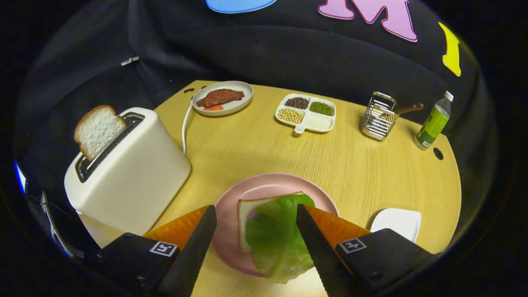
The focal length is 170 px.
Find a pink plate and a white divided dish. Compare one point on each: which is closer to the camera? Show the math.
Pink plate: at (272, 184), depth ≈ 27.8 cm
White divided dish: at (316, 122), depth ≈ 40.7 cm
Comparison: 27.8 < 40.7
Closer to the camera: pink plate
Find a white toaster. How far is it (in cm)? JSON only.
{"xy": [122, 185], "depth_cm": 16.0}
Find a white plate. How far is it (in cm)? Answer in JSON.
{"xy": [243, 102], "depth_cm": 46.6}
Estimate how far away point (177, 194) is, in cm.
28.2
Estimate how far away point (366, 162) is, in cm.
31.6
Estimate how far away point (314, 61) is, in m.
0.488
